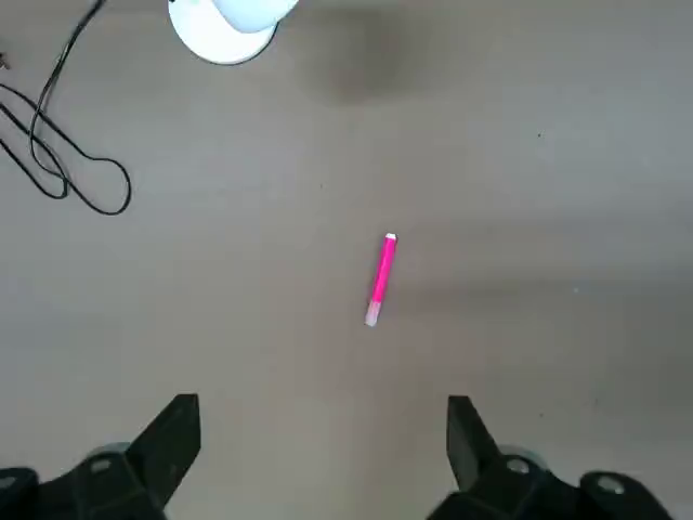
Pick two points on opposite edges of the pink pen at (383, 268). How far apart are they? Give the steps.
Actual size ≈ 13.3 cm
Endpoints: (370, 325), (392, 233)
Apparent size = √((392 − 370)² + (325 − 233)²) = 95 px
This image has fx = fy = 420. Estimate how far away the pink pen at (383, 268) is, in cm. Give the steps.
Depth = focal length × actual size / apparent size = 420 × 13.3 / 95 = 58.8 cm
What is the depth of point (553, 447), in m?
0.632
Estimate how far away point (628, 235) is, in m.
0.579
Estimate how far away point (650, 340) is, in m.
0.604
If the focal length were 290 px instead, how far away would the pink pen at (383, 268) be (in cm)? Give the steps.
Depth = focal length × actual size / apparent size = 290 × 13.3 / 95 = 40.6 cm
